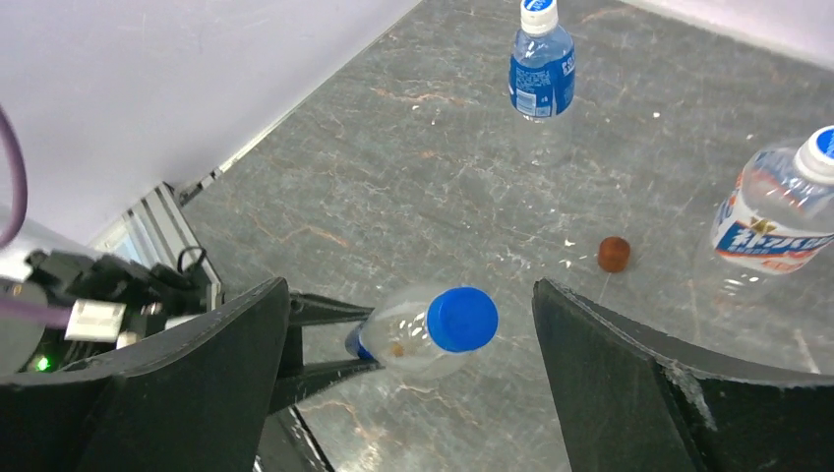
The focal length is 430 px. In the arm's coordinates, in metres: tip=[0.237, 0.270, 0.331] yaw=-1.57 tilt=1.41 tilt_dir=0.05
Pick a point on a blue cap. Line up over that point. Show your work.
Blue cap: pixel (461, 317)
Where the gripper would land: (444, 328)
Offset right in the picture ≈ 0.008 m
Offset up in the picture ≈ 0.004 m
Picture right, in the arm's axes = (cos(yaw), sin(yaw)) = (cos(-1.57), sin(-1.57)) = (0.001, -1.000)
Picture up, in the arm's axes = (-sin(yaw), cos(yaw)) = (1.000, 0.001)
Move = offset right × picture right + offset up × picture up = 0.008 × (0.001, -1.000) + 0.004 × (1.000, 0.001) = (0.004, -0.008) m
Goal = tip + move = (0.237, 0.270) + (0.004, -0.008) = (0.241, 0.262) m
Distance to move = √(0.004² + (-0.008)²) = 0.009 m
Lined up already (within 0.02 m)? 0.009 < 0.02, so yes
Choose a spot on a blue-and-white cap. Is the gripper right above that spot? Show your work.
Blue-and-white cap: pixel (543, 24)
Where the gripper would land: (444, 328)
Offset right in the picture ≈ 0.081 m
Offset up in the picture ≈ 0.280 m
Picture right, in the arm's axes = (cos(yaw), sin(yaw)) = (cos(-1.57), sin(-1.57)) = (0.001, -1.000)
Picture up, in the arm's axes = (-sin(yaw), cos(yaw)) = (1.000, 0.001)
Move = offset right × picture right + offset up × picture up = 0.081 × (0.001, -1.000) + 0.280 × (1.000, 0.001) = (0.280, -0.081) m
Goal = tip + move = (0.237, 0.270) + (0.280, -0.081) = (0.517, 0.189) m
Distance to move = √(0.280² + (-0.081)²) = 0.291 m
Lined up (within 0.02 m)? 0.291 ≥ 0.02, so no
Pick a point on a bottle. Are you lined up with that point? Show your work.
Bottle: pixel (543, 64)
Where the gripper would land: (444, 328)
Offset right in the picture ≈ 0.078 m
Offset up in the picture ≈ 0.270 m
Picture right, in the arm's axes = (cos(yaw), sin(yaw)) = (cos(-1.57), sin(-1.57)) = (0.001, -1.000)
Picture up, in the arm's axes = (-sin(yaw), cos(yaw)) = (1.000, 0.001)
Move = offset right × picture right + offset up × picture up = 0.078 × (0.001, -1.000) + 0.270 × (1.000, 0.001) = (0.270, -0.078) m
Goal = tip + move = (0.237, 0.270) + (0.270, -0.078) = (0.507, 0.192) m
Distance to move = √(0.270² + (-0.078)²) = 0.281 m
Lined up (within 0.02 m)? 0.281 ≥ 0.02, so no
